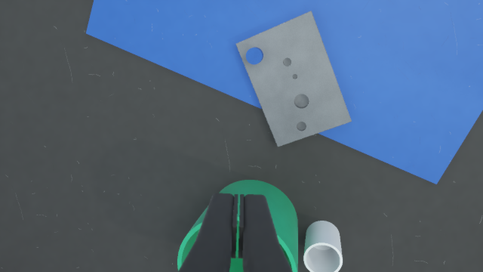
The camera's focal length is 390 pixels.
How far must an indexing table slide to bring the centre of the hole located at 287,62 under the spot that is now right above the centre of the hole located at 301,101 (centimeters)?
4.1 centimeters.
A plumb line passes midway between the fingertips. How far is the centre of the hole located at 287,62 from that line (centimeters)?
2.3 centimeters.
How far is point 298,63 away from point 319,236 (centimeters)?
17.5 centimeters.
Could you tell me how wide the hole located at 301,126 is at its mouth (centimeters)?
1.0 centimeters.
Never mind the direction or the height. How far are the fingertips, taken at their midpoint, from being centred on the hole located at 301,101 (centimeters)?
1.8 centimeters.
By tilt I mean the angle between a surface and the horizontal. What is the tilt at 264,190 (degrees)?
86°.
